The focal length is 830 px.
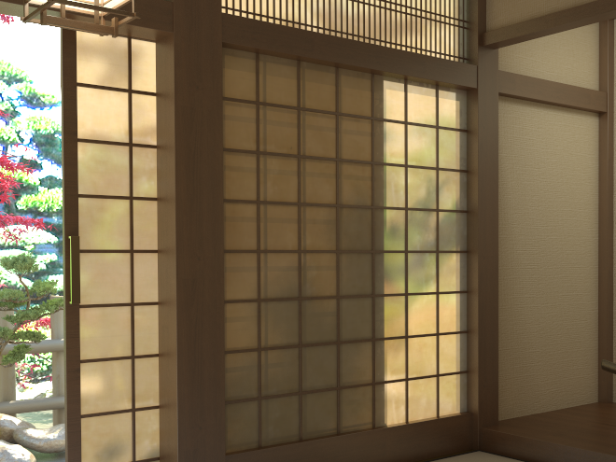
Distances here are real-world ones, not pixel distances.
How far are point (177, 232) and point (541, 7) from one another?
2.52 meters

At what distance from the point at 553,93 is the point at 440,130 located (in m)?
1.03

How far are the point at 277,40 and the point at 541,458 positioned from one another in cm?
274

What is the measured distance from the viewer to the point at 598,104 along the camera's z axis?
229 inches

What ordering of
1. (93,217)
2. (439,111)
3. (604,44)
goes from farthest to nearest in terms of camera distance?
1. (604,44)
2. (439,111)
3. (93,217)

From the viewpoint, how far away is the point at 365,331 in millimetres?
4622

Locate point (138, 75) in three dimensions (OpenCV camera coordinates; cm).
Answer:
(-80, -73, 399)

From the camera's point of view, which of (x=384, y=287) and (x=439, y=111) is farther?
(x=439, y=111)

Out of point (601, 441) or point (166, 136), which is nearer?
point (166, 136)

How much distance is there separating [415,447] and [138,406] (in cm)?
171

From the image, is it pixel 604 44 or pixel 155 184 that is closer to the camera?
pixel 155 184

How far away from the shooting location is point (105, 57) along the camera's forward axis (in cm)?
390

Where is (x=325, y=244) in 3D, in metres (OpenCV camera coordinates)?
(0.09, 0.07, 4.48)

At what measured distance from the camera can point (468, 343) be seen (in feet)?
16.7

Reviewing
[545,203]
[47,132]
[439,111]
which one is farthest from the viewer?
[47,132]

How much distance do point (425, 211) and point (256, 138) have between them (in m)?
1.23

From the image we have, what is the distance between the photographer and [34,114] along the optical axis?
9.84m

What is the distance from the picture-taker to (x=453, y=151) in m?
5.07

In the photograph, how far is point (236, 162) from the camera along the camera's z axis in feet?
13.7

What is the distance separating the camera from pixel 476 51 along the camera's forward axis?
5.10 meters

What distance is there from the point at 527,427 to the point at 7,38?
296 inches

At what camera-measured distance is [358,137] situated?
4.63 metres

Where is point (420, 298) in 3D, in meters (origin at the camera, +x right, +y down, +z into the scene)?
(0.67, 0.40, 4.88)
